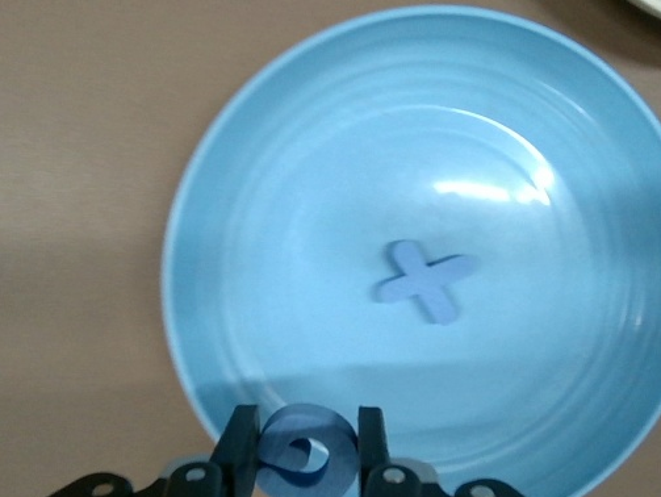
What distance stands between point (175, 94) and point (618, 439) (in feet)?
0.717

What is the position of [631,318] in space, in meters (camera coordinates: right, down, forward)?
(0.120, 0.028, 0.199)

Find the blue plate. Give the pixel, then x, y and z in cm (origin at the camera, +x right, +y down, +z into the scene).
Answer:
[598,372], at (10.9, 5.0, 20.2)

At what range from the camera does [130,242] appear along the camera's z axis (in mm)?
206

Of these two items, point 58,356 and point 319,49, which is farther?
point 58,356

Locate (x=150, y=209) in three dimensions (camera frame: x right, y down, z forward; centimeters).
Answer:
(-7.2, -1.5, 20.5)

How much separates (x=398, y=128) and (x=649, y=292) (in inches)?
4.63

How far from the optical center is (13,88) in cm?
20.0

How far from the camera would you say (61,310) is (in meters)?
0.207

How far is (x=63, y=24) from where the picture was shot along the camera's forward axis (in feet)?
0.651

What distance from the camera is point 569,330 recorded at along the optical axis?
0.206 m

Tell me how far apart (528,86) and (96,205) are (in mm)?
174

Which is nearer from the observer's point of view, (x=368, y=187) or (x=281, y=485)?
(x=281, y=485)

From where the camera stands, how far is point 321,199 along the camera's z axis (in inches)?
7.88

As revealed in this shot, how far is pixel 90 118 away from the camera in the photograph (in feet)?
0.661

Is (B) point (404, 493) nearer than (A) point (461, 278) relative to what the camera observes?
Yes

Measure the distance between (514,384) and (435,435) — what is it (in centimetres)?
3.9

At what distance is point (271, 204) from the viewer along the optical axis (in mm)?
198

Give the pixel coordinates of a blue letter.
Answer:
[305, 454]
